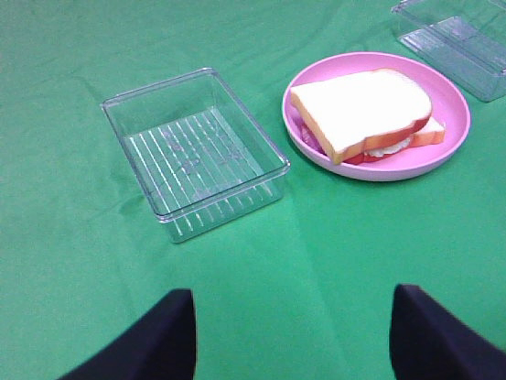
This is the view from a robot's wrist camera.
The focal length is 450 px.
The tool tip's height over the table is 24.3 cm.
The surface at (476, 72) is 2.8 cm above the table.
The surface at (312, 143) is 2.3 cm above the table.
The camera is 35.5 cm above the table.
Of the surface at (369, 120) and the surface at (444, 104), the surface at (369, 120) is higher.
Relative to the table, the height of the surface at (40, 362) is 0.0 cm.
